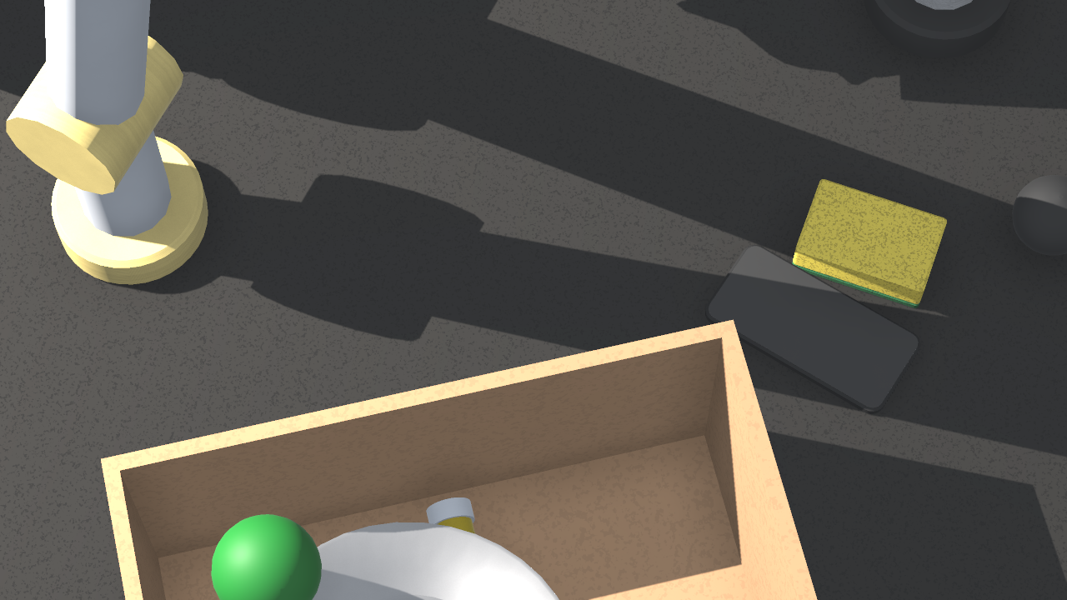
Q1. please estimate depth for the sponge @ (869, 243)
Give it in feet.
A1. ~5.6 feet

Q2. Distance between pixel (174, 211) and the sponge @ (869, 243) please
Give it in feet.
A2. ~1.6 feet

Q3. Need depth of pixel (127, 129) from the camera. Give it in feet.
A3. ~5.1 feet

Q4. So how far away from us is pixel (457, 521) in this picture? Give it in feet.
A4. ~5.2 feet

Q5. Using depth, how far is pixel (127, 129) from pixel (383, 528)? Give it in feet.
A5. ~1.0 feet

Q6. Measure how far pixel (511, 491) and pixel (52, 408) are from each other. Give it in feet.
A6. ~1.1 feet

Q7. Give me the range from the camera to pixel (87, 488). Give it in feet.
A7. ~5.4 feet

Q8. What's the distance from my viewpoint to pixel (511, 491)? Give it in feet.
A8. ~5.4 feet

